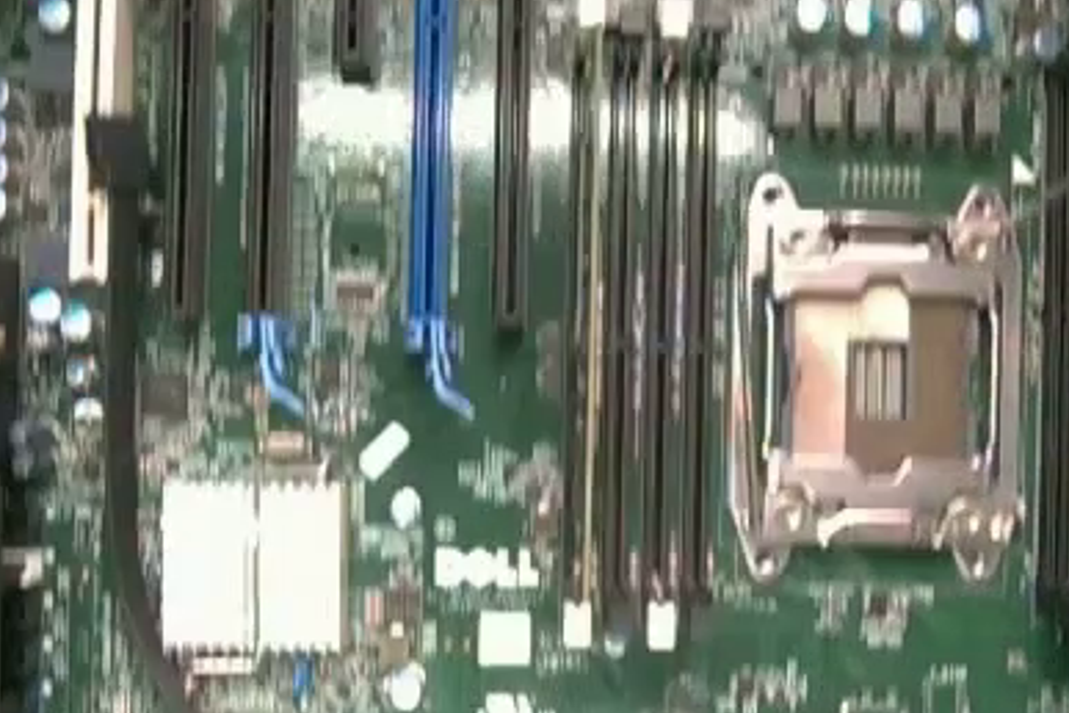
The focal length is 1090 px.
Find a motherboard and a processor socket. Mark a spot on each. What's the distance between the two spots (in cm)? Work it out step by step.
Motherboard: pixel (678, 252), depth ≈ 28.1 cm
Processor socket: pixel (879, 324), depth ≈ 28.2 cm
Offset in the image plane ≈ 5.6 cm
Depth offset = 28.2 − 28.1 = 0.1 cm
Distance = √(offset in the image plane² + depth offset²) = √(5.6² + 0.1²) = 5.6 cm
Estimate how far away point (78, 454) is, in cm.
27.6
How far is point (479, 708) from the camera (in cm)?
28.0
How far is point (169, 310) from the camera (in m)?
0.268
